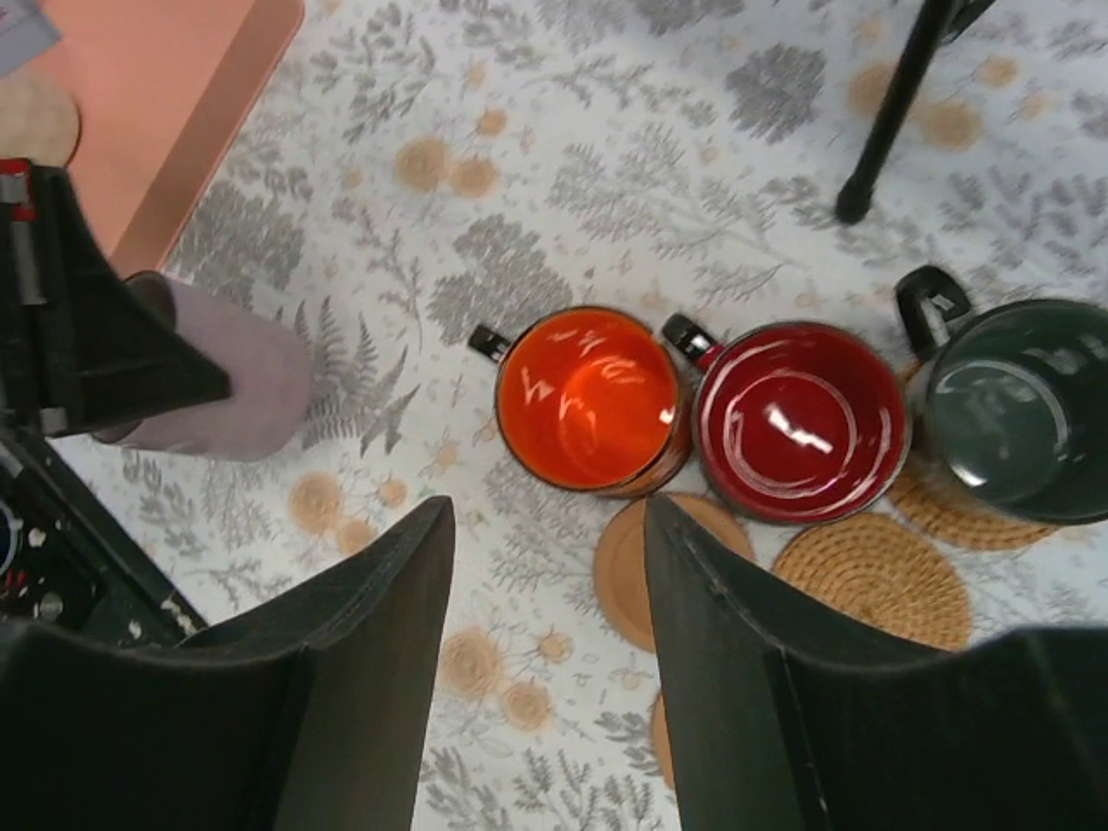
Where is the dark green cup @ (1010,385) relative to the pink tray @ (163,77) in the image, left or right? right
From the camera's view, does the pink tray @ (163,77) sit to the right or to the left of the red cup @ (802,425)? left
What is the depth of the pink tray @ (163,77) relative to the dark green cup @ (1010,385), as seen from the camera: closer or farther? farther
In the photo, compared with the dark green cup @ (1010,385), is the woven rattan coaster @ (863,563) down or up? down
Looking at the picture, is the woven rattan coaster @ (863,563) down or up from the red cup @ (802,425)? Just say which. down
To get to the woven rattan coaster @ (863,563) in this view, which way must the pink tray @ (163,77) slide, left or right? right
If the robot picked up the red cup @ (802,425), which way would it have to carry it in the image to reach the pink tray @ (163,77), down or up? up
Quick check: is the red cup @ (802,425) less than 17 centimeters wide? Reply YES or NO. YES.
